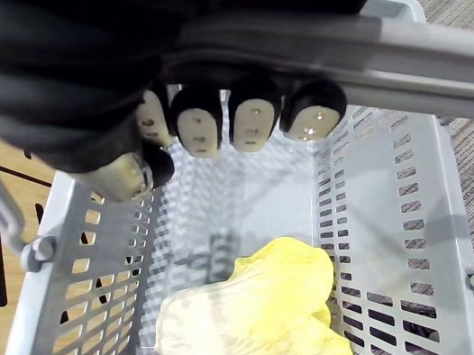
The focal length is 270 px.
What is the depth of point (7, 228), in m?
0.127
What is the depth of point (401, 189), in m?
0.213
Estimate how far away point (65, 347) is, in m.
0.176
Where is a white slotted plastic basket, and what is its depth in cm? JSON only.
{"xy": [370, 194], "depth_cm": 24.4}
